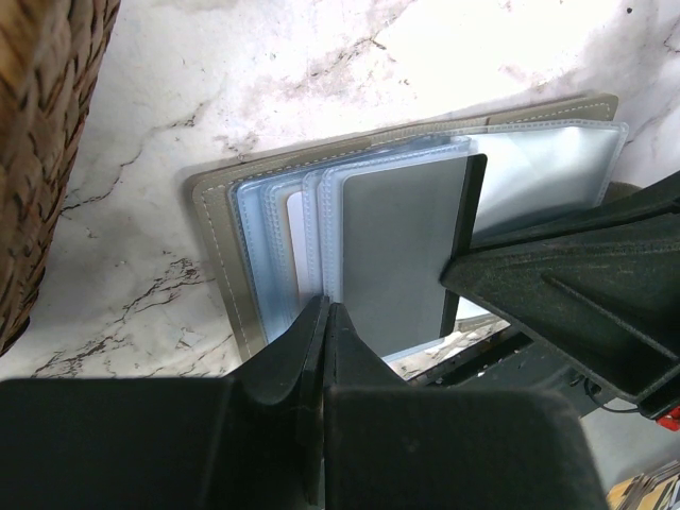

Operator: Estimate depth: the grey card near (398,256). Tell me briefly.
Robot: It's 15.3 centimetres away.
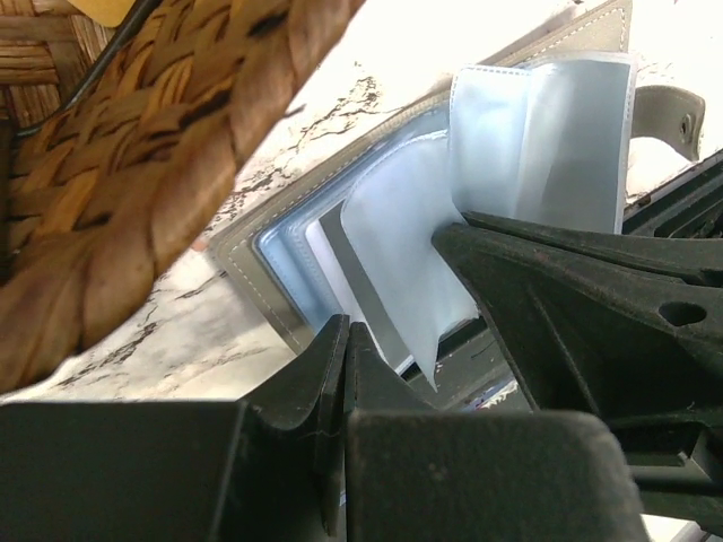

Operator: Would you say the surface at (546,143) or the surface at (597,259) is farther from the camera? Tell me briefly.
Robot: The surface at (546,143) is further away.
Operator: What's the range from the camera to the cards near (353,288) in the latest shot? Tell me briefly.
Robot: The depth is 15.9 centimetres.
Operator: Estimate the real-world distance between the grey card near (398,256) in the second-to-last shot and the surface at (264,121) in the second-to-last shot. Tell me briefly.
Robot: I get 6.6 centimetres.
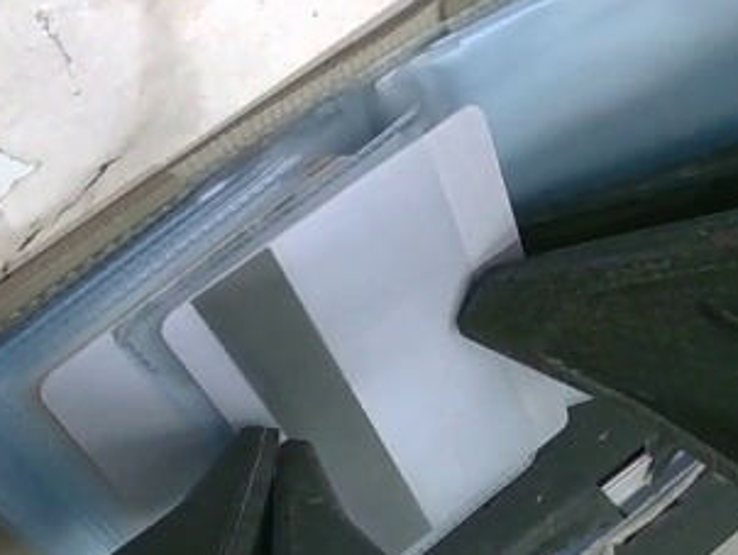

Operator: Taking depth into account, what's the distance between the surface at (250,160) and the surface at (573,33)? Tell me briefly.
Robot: Best guess: 5.3 centimetres.
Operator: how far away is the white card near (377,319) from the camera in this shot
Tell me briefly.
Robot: Depth: 15.3 centimetres.
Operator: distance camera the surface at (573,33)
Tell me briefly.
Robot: 14.8 centimetres, roughly.
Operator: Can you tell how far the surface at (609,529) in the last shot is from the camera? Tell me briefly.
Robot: Around 25.9 centimetres.
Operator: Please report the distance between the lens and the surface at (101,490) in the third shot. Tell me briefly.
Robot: Roughly 13.9 centimetres from the viewpoint.
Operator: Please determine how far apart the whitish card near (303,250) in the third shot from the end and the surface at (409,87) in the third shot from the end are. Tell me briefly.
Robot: About 6.3 centimetres apart.
